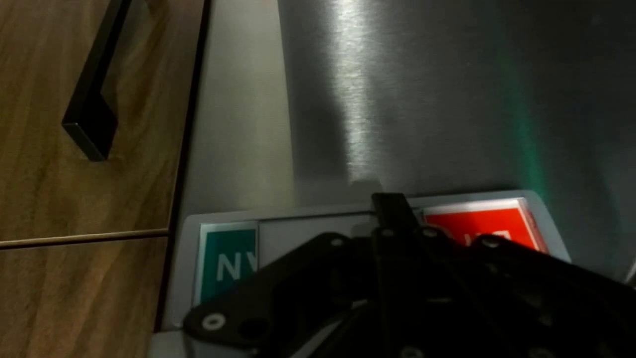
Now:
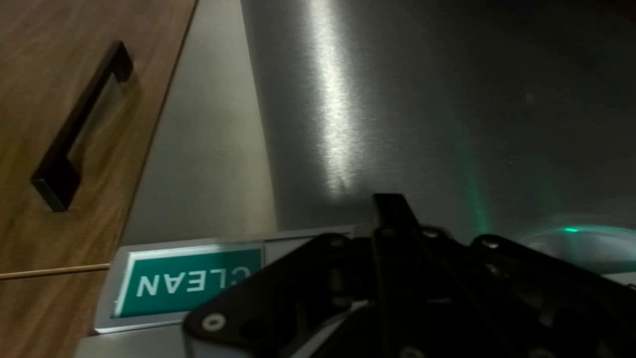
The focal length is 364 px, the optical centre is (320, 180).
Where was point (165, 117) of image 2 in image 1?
[212, 42]
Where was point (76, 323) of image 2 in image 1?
[139, 303]
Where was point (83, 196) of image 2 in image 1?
[123, 142]
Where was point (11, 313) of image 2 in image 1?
[60, 287]
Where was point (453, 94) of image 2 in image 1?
[570, 19]
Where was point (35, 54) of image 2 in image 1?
out of view
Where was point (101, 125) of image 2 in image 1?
[131, 51]
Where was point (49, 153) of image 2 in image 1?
[78, 87]
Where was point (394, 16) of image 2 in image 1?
out of view
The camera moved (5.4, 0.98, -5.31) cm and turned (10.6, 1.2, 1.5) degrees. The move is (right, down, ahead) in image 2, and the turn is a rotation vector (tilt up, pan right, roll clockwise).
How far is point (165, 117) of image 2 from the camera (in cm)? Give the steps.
In image 1: (212, 42)
Lens distortion: small
Corrected for the turn = (212, 42) rotated by (-10.6, -1.2, -1.5) degrees = (207, 117)
Disparity in x = 207 − 165 = 42 px
Pixels from centre = 207 − 320 = -113 px
Depth = (focal length × move right − pixels from centre × move ahead) / disparity = (364 × 5.4 − (-113) × (-5.31)) / 42 = (1965.6 − 600.03) / 42 = 1365.57 / 42 = 32.5 cm
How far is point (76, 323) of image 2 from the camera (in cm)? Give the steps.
In image 1: (139, 303)
Lens distortion: small
Corrected for the turn = (139, 303) rotated by (-10.6, -1.2, -1.5) degrees = (117, 391)
Disparity in y = 391 − 323 = 68 px
Pixels from centre = 391 − 180 = 211 px
Depth = (focal length × move down − pixels from centre × move ahead) / disparity = (364 × 0.98 − 211 × (-5.31)) / 68 = (356.72 − (-1120.41)) / 68 = 1477.13 / 68 = 21.7 cm
